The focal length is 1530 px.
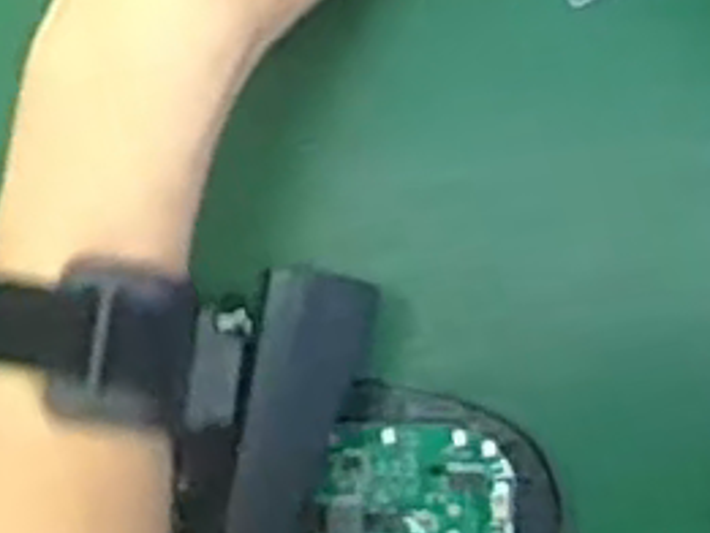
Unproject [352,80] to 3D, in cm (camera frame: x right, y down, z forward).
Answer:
(-0.1, -5.4, 44.4)

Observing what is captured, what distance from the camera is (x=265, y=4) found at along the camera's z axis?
1.221 ft

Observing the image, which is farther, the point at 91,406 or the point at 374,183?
the point at 374,183

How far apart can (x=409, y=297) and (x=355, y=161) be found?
0.04 metres

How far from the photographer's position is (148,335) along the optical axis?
35.4 cm

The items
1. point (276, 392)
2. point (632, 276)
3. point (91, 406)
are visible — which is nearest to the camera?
point (91, 406)

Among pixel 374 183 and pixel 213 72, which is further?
pixel 374 183

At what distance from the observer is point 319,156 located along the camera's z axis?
0.45 metres

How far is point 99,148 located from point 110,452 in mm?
70

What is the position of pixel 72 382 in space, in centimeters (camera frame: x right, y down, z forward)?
(-6.1, 2.5, 34.6)

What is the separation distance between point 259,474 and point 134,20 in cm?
11.5

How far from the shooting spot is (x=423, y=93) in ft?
1.44

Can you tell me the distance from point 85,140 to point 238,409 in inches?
2.91

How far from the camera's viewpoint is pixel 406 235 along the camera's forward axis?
443 millimetres

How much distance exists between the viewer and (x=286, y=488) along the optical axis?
39.6 cm

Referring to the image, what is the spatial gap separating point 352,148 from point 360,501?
10.1cm

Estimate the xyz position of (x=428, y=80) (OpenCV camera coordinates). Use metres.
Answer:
(0.021, -0.053, 0.439)

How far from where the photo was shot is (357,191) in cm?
44.5

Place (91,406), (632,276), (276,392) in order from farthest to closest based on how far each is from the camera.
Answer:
(632,276) > (276,392) > (91,406)

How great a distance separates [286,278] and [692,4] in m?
0.14

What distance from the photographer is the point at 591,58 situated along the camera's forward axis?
1.401ft

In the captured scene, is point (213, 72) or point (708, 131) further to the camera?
point (708, 131)

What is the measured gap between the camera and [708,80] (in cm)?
41.8
